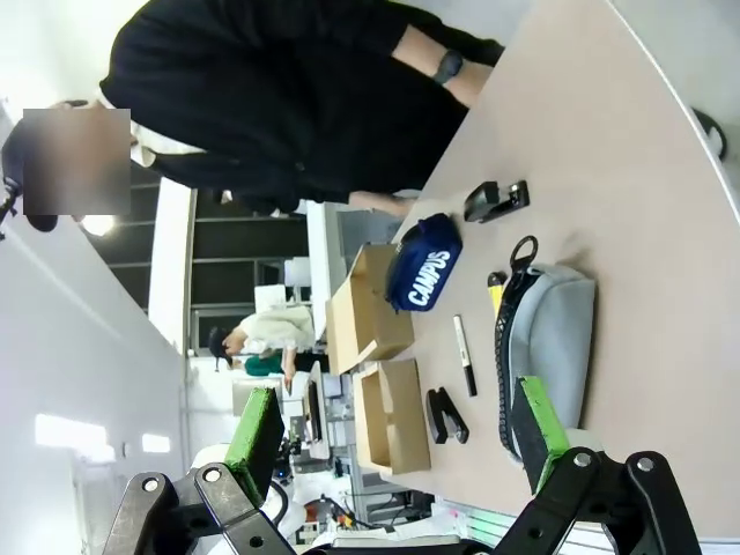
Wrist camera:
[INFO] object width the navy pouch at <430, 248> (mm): 101
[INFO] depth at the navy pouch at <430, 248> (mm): 669
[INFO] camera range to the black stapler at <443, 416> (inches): 27
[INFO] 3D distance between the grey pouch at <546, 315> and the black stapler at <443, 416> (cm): 38
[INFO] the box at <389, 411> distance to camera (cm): 84
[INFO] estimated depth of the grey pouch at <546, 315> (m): 0.37
